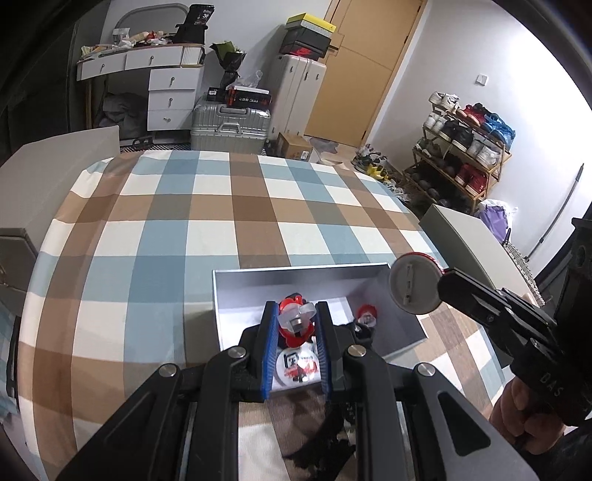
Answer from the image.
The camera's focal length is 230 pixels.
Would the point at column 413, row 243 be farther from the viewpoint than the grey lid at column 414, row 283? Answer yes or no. Yes.
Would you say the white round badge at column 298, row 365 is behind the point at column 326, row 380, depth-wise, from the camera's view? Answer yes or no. Yes.
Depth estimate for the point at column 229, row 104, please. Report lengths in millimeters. About 1065 millimeters.
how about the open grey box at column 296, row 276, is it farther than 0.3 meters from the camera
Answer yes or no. No.
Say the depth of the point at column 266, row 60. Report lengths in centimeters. About 135.4 centimeters.
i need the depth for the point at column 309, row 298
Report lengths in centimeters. About 24.2 centimeters.
